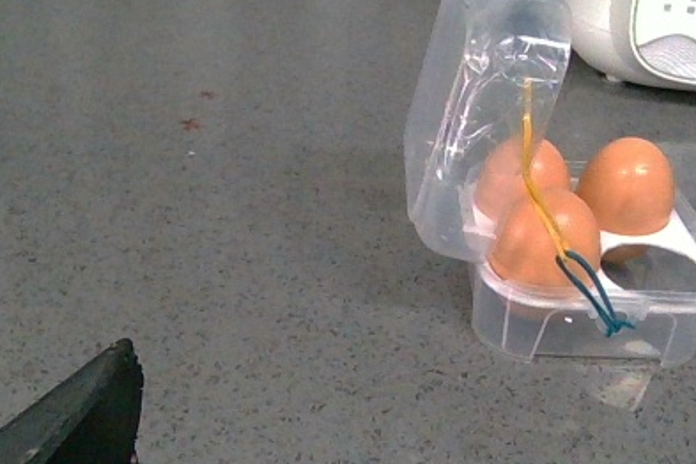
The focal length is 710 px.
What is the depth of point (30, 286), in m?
0.306
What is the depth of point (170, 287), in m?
0.308
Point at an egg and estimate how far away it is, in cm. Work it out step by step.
Location: (627, 179)
Edges: (604, 148), (658, 229)
Size in pixels = sqrt((658 - 604)^2 + (229 - 148)^2) = 97 px
Actual size: about 4.1 cm
Distance from the camera = focal length * actual size / size in pixels = 710 * 4.1 / 97 = 30.0 cm
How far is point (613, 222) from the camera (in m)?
0.291
